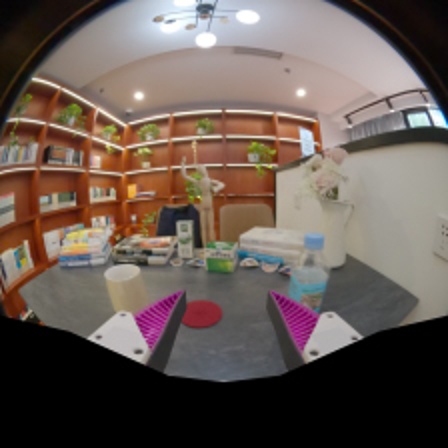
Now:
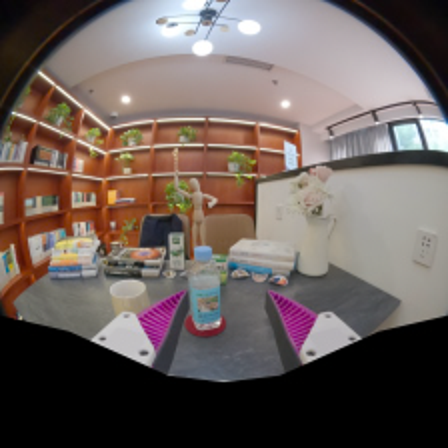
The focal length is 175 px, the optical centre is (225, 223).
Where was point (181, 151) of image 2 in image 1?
[199, 143]
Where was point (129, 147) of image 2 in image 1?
[146, 141]
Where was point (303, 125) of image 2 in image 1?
[321, 113]
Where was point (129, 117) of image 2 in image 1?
[144, 112]
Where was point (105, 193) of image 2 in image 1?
[124, 187]
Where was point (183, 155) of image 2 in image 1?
[201, 147]
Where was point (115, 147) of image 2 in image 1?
[132, 142]
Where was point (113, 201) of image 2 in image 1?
[133, 194]
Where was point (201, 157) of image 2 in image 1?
[220, 148]
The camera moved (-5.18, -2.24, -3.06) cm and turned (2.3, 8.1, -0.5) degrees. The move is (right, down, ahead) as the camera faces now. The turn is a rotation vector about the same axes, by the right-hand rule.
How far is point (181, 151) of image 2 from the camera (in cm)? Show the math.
In image 1: (199, 143)
Lens distortion: too large to triangulate
Estimated depth ≈ 246.4 cm
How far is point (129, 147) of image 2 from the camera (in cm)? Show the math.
In image 1: (146, 141)
Lens distortion: too large to triangulate
Estimated depth ≈ 216.5 cm
